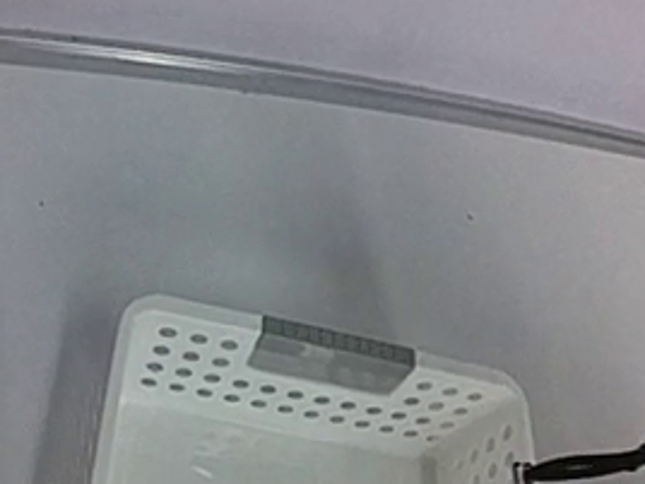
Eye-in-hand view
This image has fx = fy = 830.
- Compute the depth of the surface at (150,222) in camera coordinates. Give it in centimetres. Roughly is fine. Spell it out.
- Fifty centimetres.
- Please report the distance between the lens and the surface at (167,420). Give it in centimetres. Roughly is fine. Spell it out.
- Forty-two centimetres.
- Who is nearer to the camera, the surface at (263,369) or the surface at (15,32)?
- The surface at (263,369).
